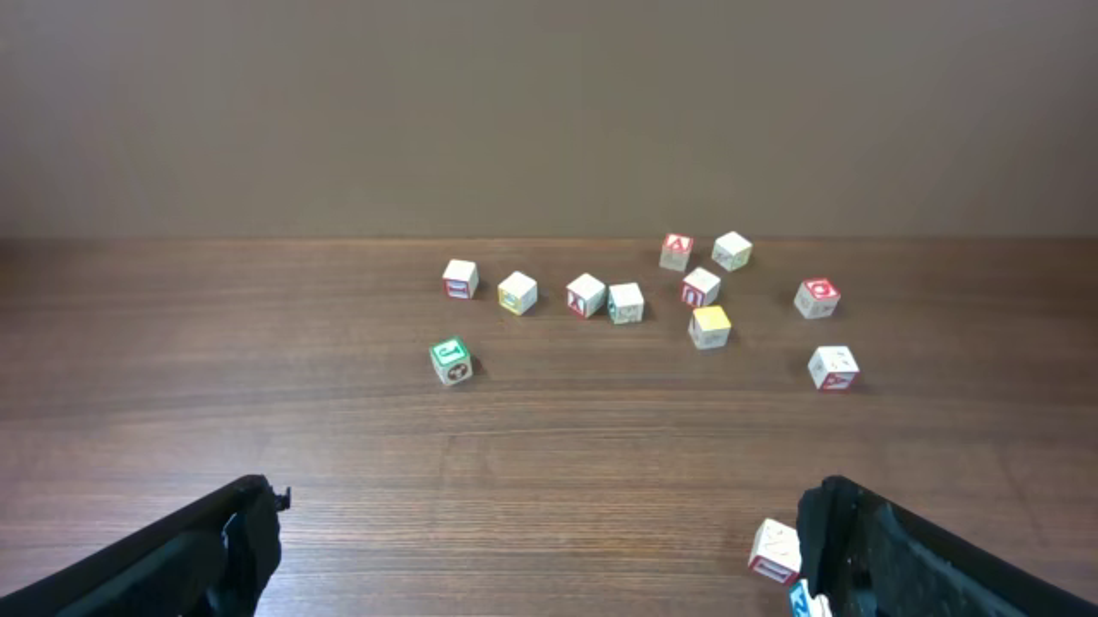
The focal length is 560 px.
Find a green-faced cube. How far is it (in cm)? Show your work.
Pixel: (452, 359)
Edge pixels: (443, 341), (461, 382)
Span in the image = √((461 − 443)² + (382 − 341)²) = 45 px
Real span ≈ 4.3 cm
Depth = focal length × real span / span in the image = 560 × 4.3 / 45 = 53.5 cm
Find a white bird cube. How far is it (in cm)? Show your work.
Pixel: (776, 549)
Edge pixels: (767, 577), (787, 526)
Span in the image = √((787 − 767)² + (577 − 526)²) = 55 px
Real span ≈ 4.0 cm
Depth = focal length × real span / span in the image = 560 × 4.0 / 55 = 40.7 cm
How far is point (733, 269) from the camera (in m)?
0.65
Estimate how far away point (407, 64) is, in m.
0.54
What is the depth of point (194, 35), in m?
0.53
